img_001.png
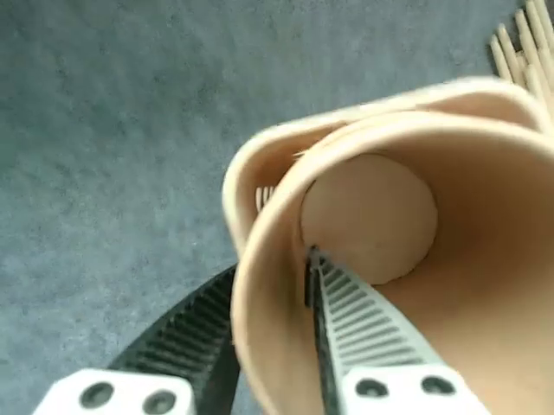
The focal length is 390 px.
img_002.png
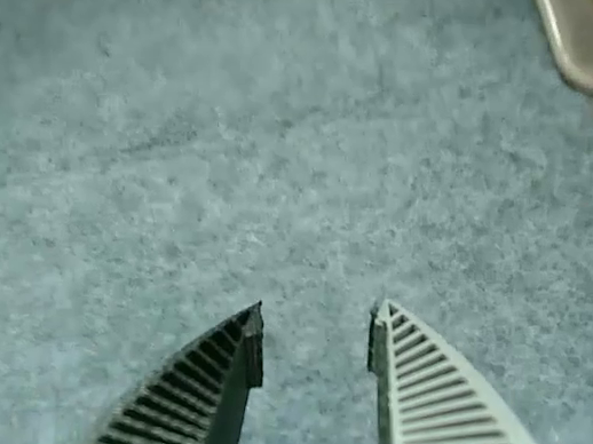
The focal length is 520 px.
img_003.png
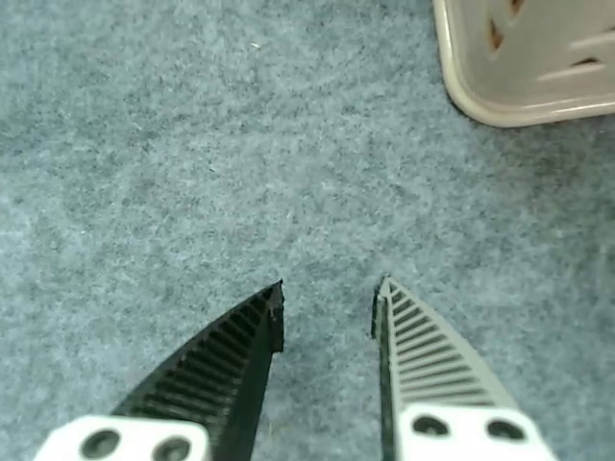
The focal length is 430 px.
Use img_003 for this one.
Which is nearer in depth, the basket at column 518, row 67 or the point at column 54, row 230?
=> the basket at column 518, row 67
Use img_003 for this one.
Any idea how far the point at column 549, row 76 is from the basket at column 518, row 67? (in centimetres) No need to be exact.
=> 1 cm
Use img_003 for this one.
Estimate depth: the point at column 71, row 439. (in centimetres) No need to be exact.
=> 7 cm
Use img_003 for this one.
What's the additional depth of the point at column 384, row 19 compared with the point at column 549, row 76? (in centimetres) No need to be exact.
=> 3 cm
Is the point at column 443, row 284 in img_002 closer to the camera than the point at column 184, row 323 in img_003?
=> no
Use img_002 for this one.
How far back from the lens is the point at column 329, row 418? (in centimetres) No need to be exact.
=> 15 cm
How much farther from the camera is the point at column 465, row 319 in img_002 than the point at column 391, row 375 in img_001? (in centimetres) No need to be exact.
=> 7 cm
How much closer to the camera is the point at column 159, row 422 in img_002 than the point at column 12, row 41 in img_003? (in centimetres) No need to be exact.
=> 6 cm
